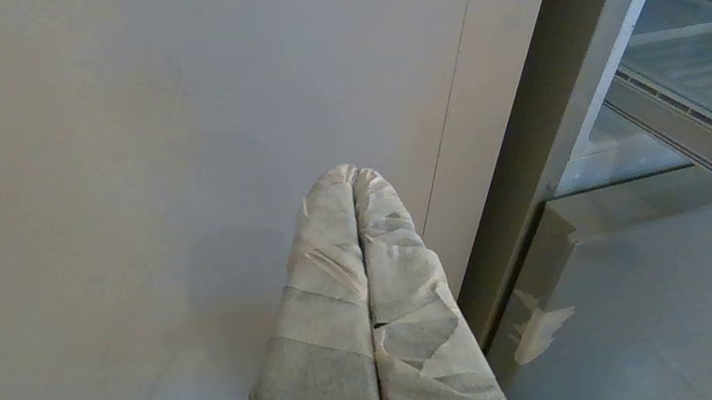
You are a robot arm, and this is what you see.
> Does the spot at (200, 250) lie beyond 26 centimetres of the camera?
yes
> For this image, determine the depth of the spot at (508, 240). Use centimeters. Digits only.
56.3
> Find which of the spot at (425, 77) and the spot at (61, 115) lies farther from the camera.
spot at (425, 77)
